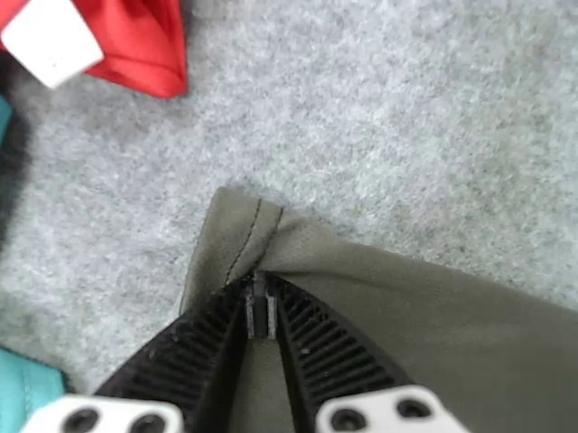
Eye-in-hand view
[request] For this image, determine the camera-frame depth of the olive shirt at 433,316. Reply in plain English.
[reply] Estimated at 4.7 in.
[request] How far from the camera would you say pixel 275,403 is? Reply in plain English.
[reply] Roughly 4.9 in from the viewpoint.
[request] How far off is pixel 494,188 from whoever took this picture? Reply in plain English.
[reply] Approximately 4.8 in.
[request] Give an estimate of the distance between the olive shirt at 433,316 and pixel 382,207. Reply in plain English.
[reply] Straight line: 1.4 in.
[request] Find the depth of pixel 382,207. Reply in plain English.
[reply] Somewhere near 4.8 in.
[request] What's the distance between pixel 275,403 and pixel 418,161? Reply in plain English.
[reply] Looks like 3.3 in.
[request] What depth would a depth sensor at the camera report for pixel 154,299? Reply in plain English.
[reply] Around 4.8 in.
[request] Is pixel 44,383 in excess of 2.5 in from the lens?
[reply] Yep.
